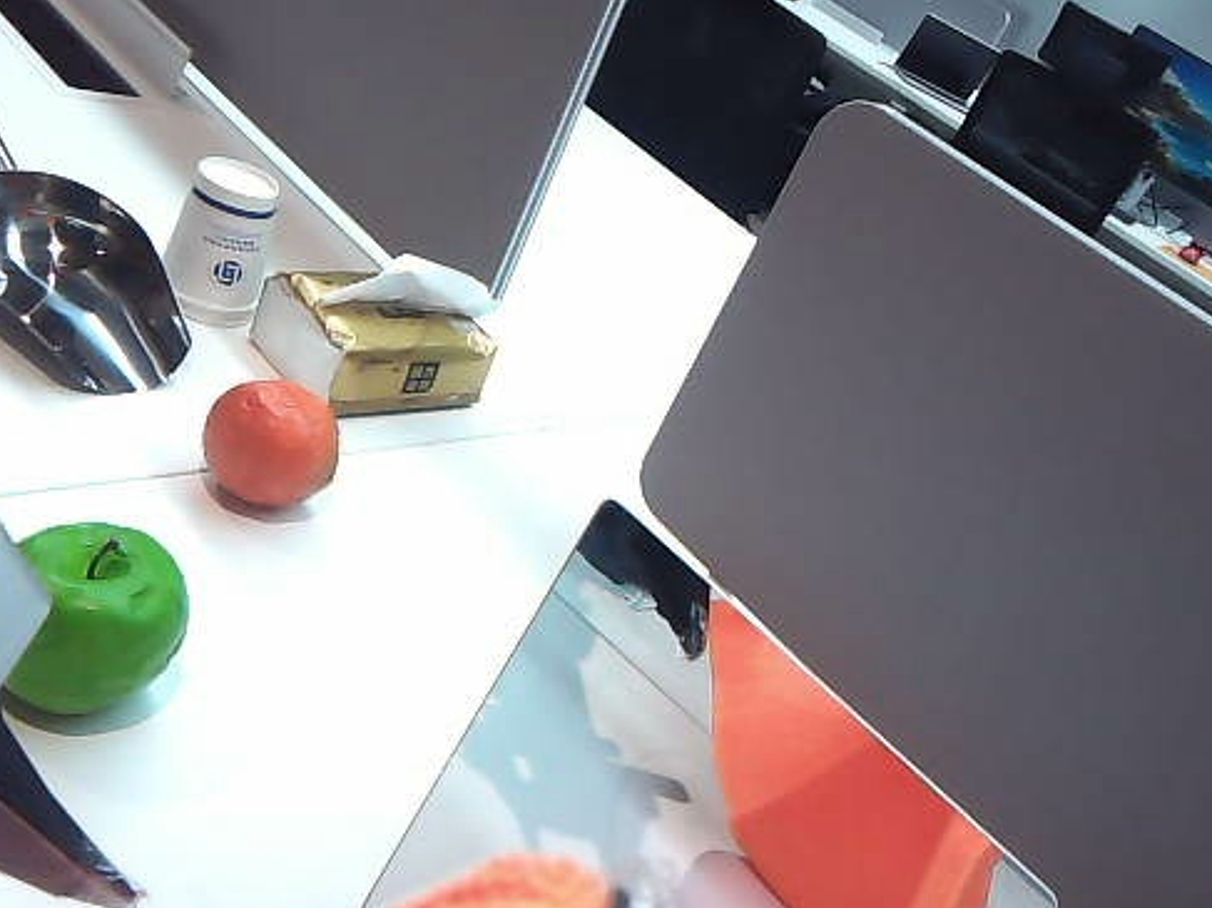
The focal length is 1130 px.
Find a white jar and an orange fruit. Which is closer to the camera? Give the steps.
White jar: at (225, 240), depth ~ 77.4 cm
Orange fruit: at (270, 441), depth ~ 62.6 cm
Depths: 62.6 < 77.4
Closer: orange fruit
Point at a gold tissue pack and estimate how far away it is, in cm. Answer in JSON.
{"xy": [389, 337], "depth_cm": 77.2}
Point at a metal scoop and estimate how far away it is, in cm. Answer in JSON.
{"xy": [60, 274], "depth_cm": 71.0}
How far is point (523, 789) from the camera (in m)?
0.424
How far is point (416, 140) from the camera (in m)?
0.918
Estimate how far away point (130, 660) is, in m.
0.477
